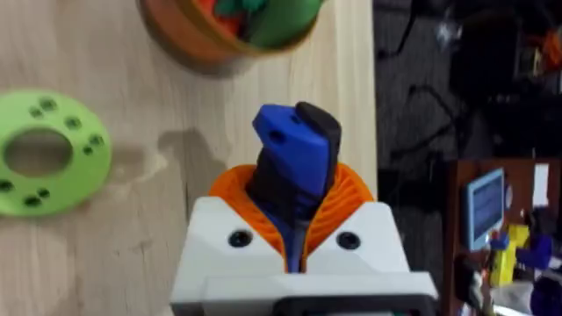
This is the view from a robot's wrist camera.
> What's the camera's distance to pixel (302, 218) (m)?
0.168 m
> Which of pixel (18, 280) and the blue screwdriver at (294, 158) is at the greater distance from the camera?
pixel (18, 280)
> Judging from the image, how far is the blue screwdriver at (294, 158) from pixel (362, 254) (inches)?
2.1 in
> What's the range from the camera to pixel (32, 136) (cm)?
22.9 cm
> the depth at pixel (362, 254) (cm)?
13.0 cm
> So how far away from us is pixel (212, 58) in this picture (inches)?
11.3 in
